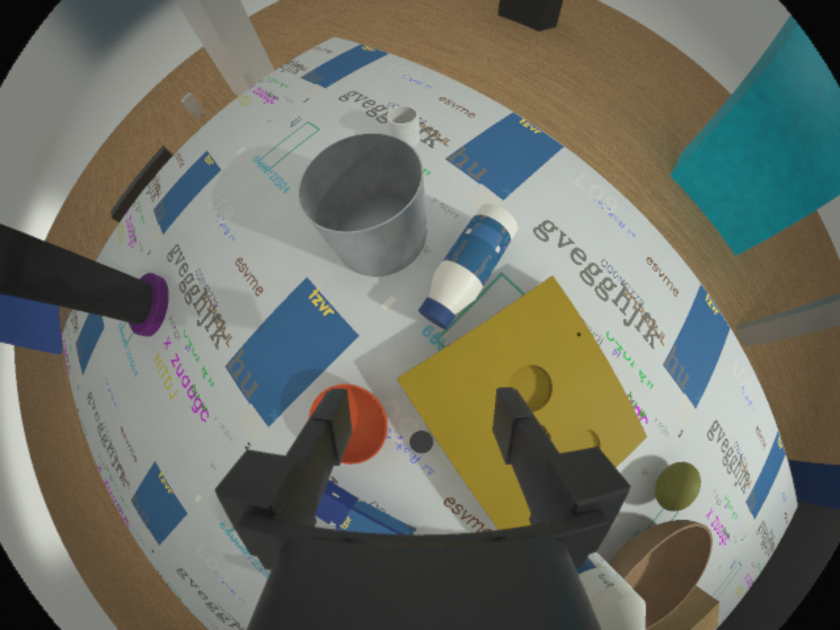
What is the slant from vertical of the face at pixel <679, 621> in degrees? Roughly 0°
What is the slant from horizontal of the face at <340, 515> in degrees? Roughly 0°
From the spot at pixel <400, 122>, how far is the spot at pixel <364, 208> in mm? Roughly 126 mm
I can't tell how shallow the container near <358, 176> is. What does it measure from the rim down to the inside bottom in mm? Roughly 93 mm
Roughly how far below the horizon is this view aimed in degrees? Roughly 78°
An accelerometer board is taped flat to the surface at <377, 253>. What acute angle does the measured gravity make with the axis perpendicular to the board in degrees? Roughly 90°
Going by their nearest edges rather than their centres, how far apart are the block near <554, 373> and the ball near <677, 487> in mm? Roughly 60 mm
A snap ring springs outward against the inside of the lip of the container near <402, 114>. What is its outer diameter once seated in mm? Roughly 32 mm
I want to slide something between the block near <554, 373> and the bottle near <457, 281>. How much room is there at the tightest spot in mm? Roughly 12 mm
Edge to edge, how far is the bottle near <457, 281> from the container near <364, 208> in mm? Roughly 28 mm
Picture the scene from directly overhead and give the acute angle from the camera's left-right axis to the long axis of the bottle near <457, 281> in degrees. Roughly 56°
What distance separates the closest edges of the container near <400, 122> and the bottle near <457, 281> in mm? Roughly 127 mm
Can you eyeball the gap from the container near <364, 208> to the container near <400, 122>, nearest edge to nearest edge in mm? Roughly 70 mm
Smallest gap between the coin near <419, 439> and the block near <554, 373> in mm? Roughly 4 mm
